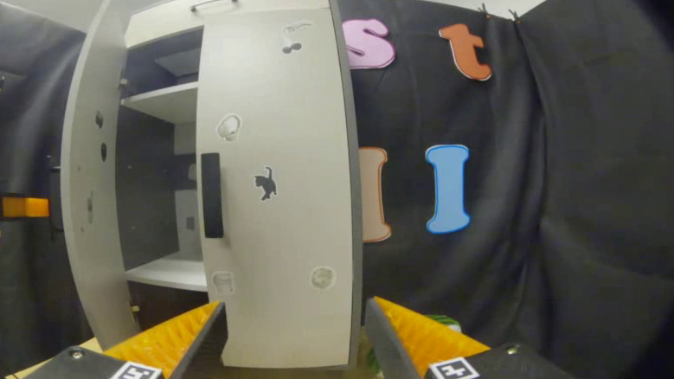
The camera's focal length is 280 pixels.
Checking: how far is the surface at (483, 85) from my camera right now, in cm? It's about 84.2 centimetres away.
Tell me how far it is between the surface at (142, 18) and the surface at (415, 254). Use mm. Roughly 1146 millimetres in a straight line.
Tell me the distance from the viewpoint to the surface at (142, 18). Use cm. It's roughly 43.8 centimetres from the lens.
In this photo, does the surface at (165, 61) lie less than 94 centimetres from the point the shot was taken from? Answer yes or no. Yes.
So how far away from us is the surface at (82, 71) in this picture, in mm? It's roughly 310 millimetres from the lens.
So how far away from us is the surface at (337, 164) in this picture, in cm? It's roughly 45.1 centimetres from the lens.
